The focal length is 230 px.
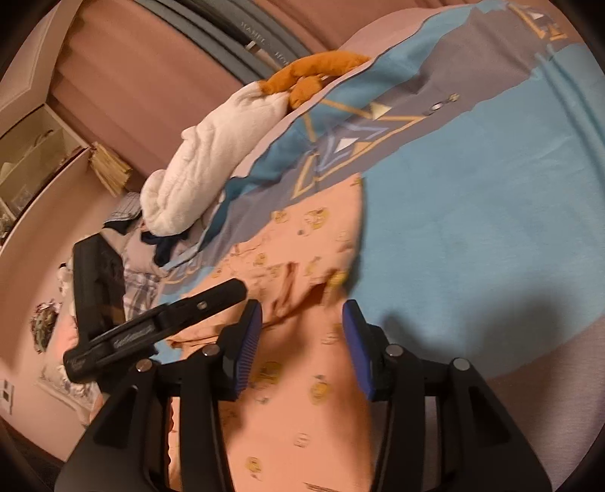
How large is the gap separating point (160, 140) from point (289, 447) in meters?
1.628

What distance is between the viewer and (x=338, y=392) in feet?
0.445

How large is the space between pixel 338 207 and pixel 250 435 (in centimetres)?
25.7

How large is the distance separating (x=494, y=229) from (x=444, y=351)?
88mm

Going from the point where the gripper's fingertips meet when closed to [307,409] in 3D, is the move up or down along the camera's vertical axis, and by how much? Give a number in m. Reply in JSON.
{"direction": "down", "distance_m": 0.084}

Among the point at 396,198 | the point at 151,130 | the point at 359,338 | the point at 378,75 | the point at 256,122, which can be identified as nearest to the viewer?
the point at 359,338

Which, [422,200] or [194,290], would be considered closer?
[422,200]

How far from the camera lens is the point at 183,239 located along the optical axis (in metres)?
0.701

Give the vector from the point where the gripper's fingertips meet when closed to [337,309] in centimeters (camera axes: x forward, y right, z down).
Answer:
(5.2, 2.6, 1.3)

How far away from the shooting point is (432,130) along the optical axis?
22.0cm

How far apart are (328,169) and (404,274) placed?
235mm

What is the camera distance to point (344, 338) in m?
0.160

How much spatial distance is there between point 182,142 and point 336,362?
1.503 m

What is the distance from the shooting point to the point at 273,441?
142 millimetres

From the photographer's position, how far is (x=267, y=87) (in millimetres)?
508

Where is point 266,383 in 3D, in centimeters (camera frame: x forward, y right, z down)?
(19.0, -3.5, 12.7)

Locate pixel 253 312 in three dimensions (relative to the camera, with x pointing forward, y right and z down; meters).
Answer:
(0.110, -0.025, 0.032)

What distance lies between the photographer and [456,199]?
155mm

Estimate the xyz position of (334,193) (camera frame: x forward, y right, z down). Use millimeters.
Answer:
(274, 38, -65)

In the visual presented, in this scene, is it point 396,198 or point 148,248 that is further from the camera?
point 148,248

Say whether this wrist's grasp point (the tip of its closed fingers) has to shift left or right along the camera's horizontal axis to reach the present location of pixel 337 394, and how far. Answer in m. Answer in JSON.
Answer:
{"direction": "right", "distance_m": 0.022}

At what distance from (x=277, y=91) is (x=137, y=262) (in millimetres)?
919

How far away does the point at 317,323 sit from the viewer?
0.190 metres

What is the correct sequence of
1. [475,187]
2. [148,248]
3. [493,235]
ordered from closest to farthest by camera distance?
1. [493,235]
2. [475,187]
3. [148,248]

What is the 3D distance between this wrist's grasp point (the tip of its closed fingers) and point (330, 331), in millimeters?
57

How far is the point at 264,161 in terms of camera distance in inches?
17.13

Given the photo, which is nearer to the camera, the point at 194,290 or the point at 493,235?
the point at 493,235
